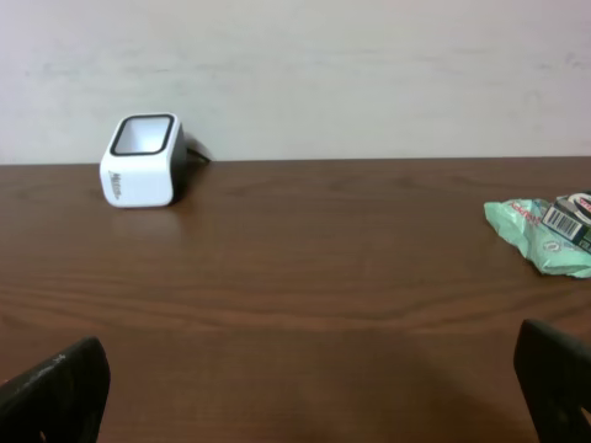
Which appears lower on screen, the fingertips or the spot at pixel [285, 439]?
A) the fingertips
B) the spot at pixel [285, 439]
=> B
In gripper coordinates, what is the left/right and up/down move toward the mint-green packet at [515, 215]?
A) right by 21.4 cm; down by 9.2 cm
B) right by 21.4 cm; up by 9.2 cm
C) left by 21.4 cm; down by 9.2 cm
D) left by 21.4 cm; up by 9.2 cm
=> A
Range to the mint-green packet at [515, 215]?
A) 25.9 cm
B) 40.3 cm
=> B
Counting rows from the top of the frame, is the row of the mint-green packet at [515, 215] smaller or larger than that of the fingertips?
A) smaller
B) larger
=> A
